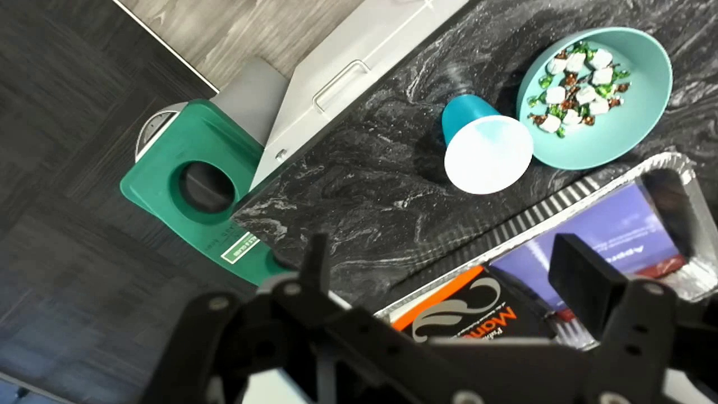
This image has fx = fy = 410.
**How far is the bowl @ (645, 104) away from the spot at (673, 293)?
1) 528cm
2) 242cm
3) 51cm
4) 111cm**
3) 51cm

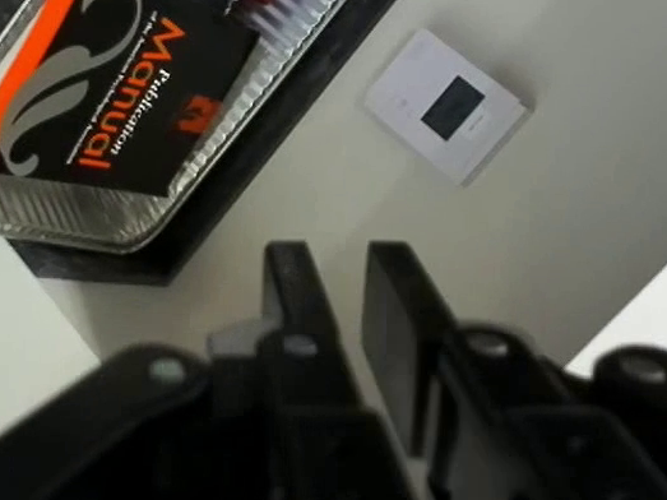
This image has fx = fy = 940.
**How far is the spot at (550, 40) away from the small wall box @ (447, 109)?
1) 20cm
2) 2cm
3) 5cm
4) 10cm**
4) 10cm

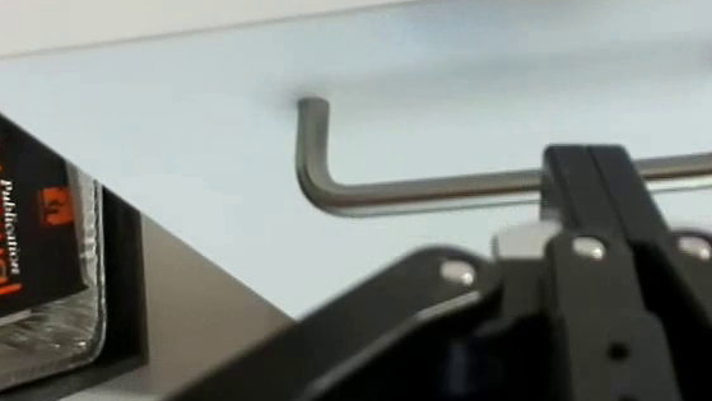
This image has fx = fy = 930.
**How far is the spot at (27, 303) away from the bar handle @ (418, 194)?
1) 355cm
2) 36cm
3) 78cm
4) 166cm**
3) 78cm

